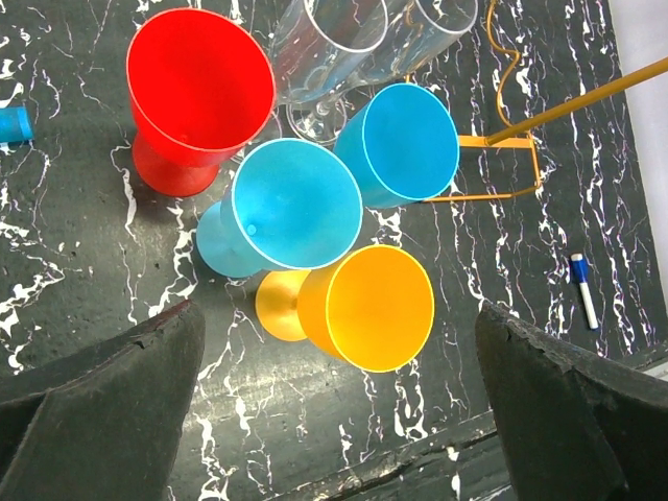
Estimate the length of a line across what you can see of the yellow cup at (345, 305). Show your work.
True span ≈ 7.5 cm
Endpoints: (328, 353), (367, 246)
Span in pixels = √((367 - 328)² + (353 - 246)²) = 114 px
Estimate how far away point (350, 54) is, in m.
0.254
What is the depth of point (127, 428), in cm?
9.6
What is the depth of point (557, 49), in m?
0.661
